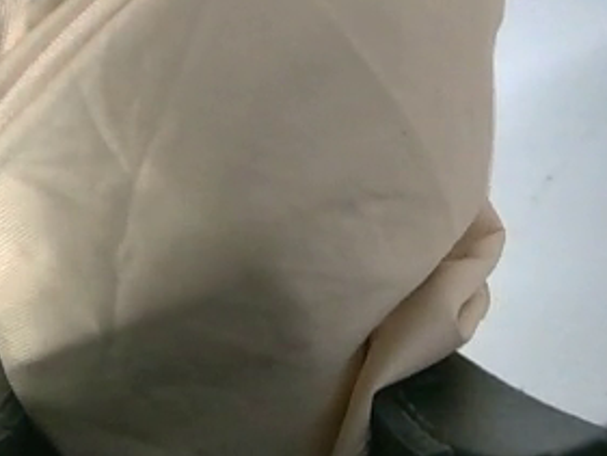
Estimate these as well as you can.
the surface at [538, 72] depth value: 12.6 inches.
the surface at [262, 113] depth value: 3.5 inches.
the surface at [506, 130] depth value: 12.7 inches.
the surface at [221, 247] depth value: 3.5 inches.
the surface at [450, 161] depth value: 3.8 inches.
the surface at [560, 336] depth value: 11.4 inches.
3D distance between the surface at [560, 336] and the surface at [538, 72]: 3.8 inches.
